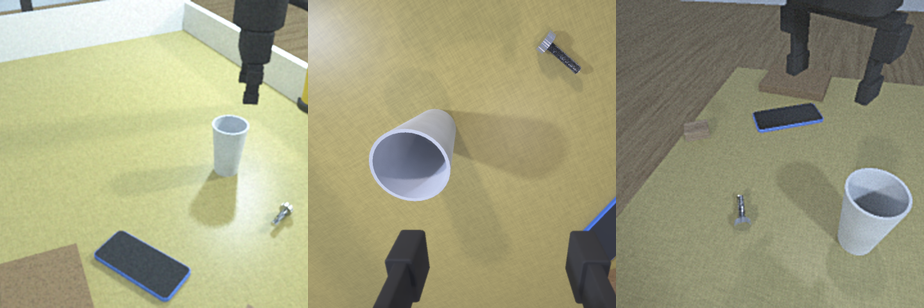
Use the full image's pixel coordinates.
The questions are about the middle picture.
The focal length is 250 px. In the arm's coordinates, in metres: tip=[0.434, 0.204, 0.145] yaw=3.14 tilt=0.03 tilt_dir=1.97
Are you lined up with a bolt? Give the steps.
Bolt: at (556, 52)
Where the gripper would land: (495, 118)
Error right in the image ≈ 0.064 m
Error up in the image ≈ 0.076 m
Image right, in the arm's axes = (cos(yaw), sin(yaw)) = (cos(3.14), sin(3.14)) = (-1.000, 0.002)
Image up, in the arm's axes = (-sin(yaw), cos(yaw)) = (-0.002, -1.000)
Move = error right × image right + error up × image up = 0.064 × (-1.000, 0.002) + 0.076 × (-0.002, -1.000) = (-0.064, -0.076) m
Goal = tip + move = (0.434, 0.204) + (-0.064, -0.076) = (0.370, 0.128) m
Distance to move = √((-0.064)² + (-0.076)²) = 0.099 m
Lined up (within 0.02 m)? 0.099 ≥ 0.02, so no
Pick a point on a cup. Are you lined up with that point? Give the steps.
Cup: at (415, 156)
Where the gripper would land: (495, 118)
Error right in the image ≈ -0.091 m
Error up in the image ≈ -0.032 m
Image right, in the arm's axes = (cos(yaw), sin(yaw)) = (cos(3.14), sin(3.14)) = (-1.000, 0.002)
Image up, in the arm's axes = (-sin(yaw), cos(yaw)) = (-0.002, -1.000)
Move = error right × image right + error up × image up = -0.091 × (-1.000, 0.002) + (-0.032) × (-0.002, -1.000) = (0.091, 0.032) m
Goal = tip + move = (0.434, 0.204) + (0.091, 0.032) = (0.525, 0.236) m
Distance to move = √(0.091² + 0.032²) = 0.096 m
Lined up (within 0.02 m)? 0.096 ≥ 0.02, so no
